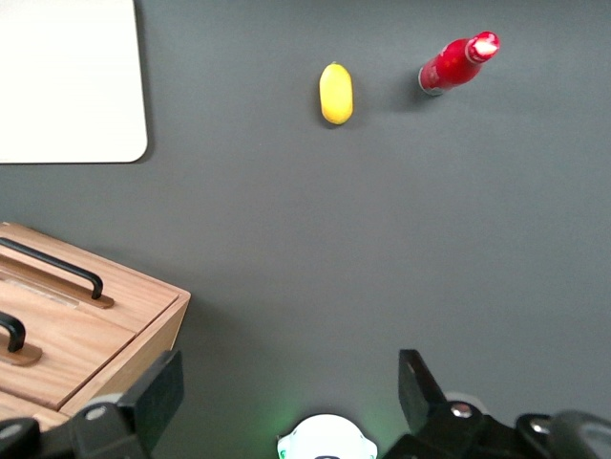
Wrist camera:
- How big is the sideways gap from the hand to the bottle, and which way (centimetres)?
= right: 17.5
- How far must you still advance to be level with the bottle (centimetres)?
= 28.0
